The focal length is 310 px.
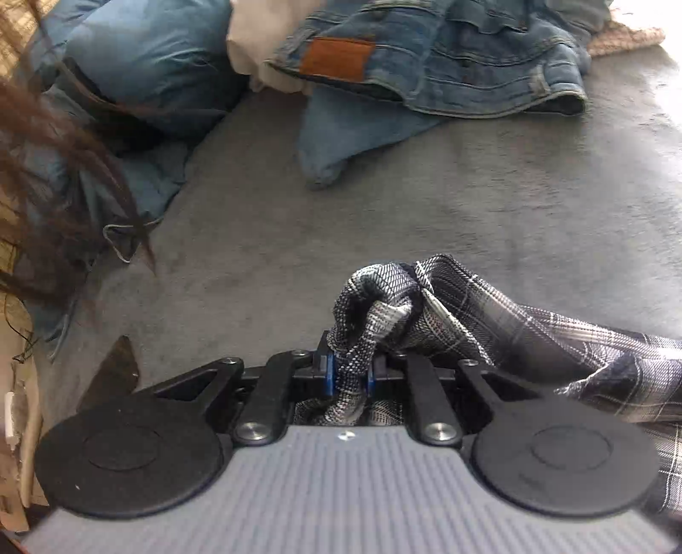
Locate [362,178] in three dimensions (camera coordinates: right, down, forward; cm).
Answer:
(1.5, -7.2, 25.8)

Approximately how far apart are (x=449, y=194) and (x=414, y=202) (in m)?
0.03

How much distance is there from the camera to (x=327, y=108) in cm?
24.3

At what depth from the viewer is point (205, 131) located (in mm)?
403

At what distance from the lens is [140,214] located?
35.6 centimetres

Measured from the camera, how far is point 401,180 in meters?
0.24

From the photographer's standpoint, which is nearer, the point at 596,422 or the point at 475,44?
the point at 596,422

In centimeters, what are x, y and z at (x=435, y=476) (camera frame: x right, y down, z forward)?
(1.6, 3.6, 4.4)

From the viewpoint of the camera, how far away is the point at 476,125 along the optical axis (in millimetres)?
233

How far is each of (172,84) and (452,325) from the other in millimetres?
415

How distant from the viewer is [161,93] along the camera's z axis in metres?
0.32

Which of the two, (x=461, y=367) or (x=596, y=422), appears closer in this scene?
(x=596, y=422)

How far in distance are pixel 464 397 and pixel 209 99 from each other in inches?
17.62

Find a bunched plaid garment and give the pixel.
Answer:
(469,324)

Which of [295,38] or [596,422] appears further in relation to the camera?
[295,38]

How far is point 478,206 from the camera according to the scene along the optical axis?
20.6 cm

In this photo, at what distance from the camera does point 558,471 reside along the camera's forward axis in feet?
0.12

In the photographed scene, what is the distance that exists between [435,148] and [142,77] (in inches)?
14.39
